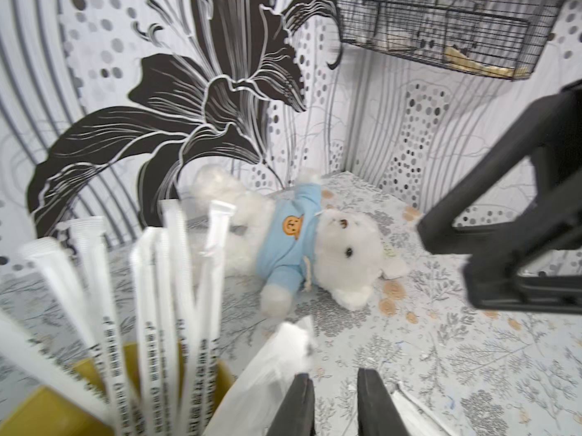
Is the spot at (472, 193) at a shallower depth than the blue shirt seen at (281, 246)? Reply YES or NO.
YES
